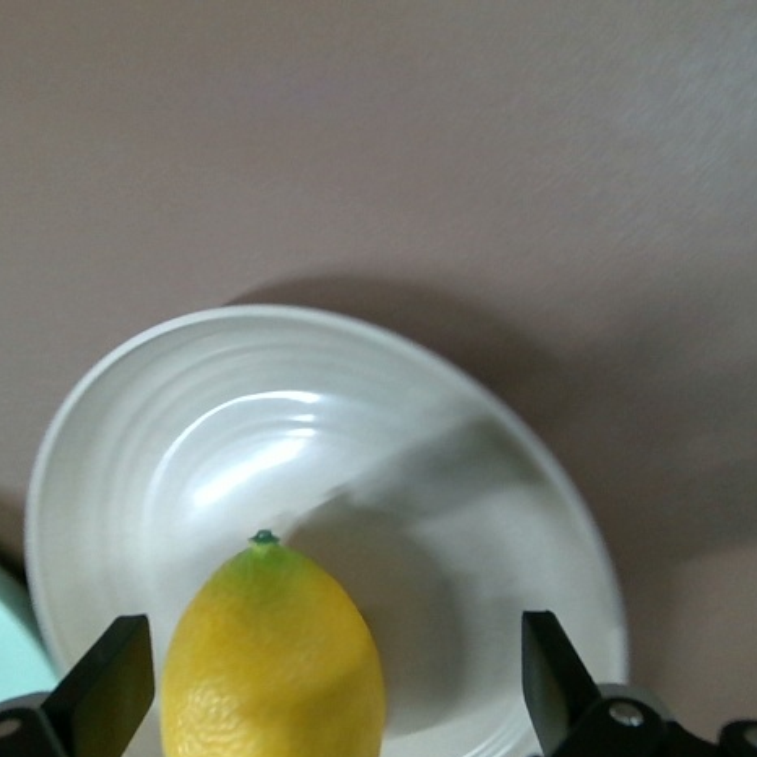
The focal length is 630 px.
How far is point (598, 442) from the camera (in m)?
0.18
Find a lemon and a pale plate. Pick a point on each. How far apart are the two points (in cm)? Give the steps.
Lemon: pixel (270, 683), depth ≈ 14.9 cm
Pale plate: pixel (302, 423), depth ≈ 19.2 cm
Gap in the image plane ≈ 6.0 cm
Depth gap = 19.2 − 14.9 = 4.3 cm
Straight-line distance = √(gap in the image plane² + depth gap²) = √(6.0² + 4.3²) = 7.4 cm
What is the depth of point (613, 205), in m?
0.16
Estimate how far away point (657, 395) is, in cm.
16.9
